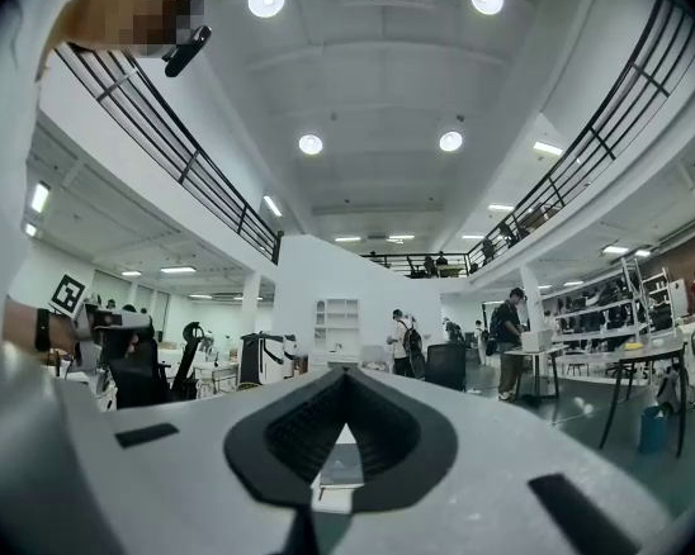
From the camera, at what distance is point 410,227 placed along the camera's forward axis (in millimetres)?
8472

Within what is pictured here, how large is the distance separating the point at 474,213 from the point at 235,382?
924.0 cm

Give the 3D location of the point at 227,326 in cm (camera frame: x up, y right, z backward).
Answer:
(-168.9, -408.7, -578.3)

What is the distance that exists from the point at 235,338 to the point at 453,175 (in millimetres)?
9065

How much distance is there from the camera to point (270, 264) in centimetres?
447.6

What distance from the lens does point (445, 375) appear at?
6.390 feet

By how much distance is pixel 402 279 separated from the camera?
4.433m

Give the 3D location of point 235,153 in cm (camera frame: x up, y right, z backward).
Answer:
(267.6, -242.9, -332.3)

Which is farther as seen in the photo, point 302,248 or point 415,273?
point 415,273

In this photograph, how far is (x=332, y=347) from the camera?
398.5 centimetres

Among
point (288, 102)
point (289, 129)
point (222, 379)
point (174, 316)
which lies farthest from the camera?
point (174, 316)

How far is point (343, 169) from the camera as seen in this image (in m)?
5.580

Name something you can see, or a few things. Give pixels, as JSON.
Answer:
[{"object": "notebook", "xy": [341, 461]}]

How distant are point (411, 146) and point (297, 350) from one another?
6104 millimetres

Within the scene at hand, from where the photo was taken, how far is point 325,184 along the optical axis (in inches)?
244.80

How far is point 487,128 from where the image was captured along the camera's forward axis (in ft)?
11.410

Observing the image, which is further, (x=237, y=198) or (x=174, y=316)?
(x=174, y=316)

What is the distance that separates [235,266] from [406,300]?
4271mm
